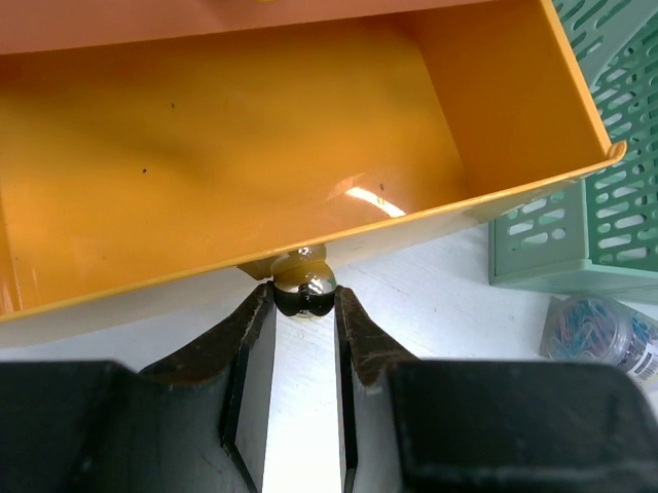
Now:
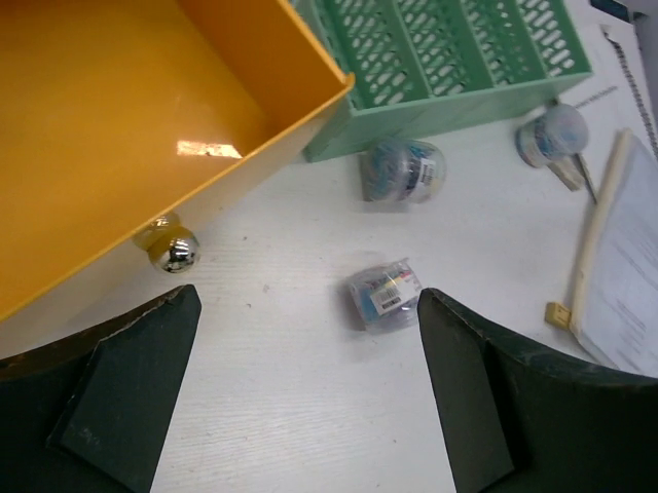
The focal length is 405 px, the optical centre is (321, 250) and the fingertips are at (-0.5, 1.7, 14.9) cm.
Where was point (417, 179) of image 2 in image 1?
[632, 367]
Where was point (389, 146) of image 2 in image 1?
[602, 307]
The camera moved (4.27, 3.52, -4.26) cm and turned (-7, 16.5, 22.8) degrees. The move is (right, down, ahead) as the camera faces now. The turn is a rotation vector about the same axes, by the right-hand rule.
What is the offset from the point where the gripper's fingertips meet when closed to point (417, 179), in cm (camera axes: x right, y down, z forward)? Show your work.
Match in image 1: (632, 367)
Lens distortion: small
Corrected for the turn = (632, 367) rotated by (7, -16.5, -22.8) degrees = (485, 215)
Parallax in x = 485 - 417 = 68 px
Pixels from centre = 485 - 321 = 164 px
Depth = (focal length * move right - pixels from centre * move ahead) / parallax = (405 * 4.27 - 164 * (-4.26)) / 68 = (1729.35 - (-698.64)) / 68 = 2427.99 / 68 = 35.7 cm
Right of the camera = (x - centre x) * depth / focal length = (417 - 321) * 35.7 / 405 = 8.5 cm
Down from the camera = (y - centre y) * depth / focal length = (179 - 250) * 35.7 / 405 = -6.3 cm
Offset = (right, down, depth) - fingertips = (8.5, -6.3, 35.7) - (-0.5, 1.7, 14.9) = (9.0, -8.0, 20.8) cm
Is that point where the fingertips would close? no
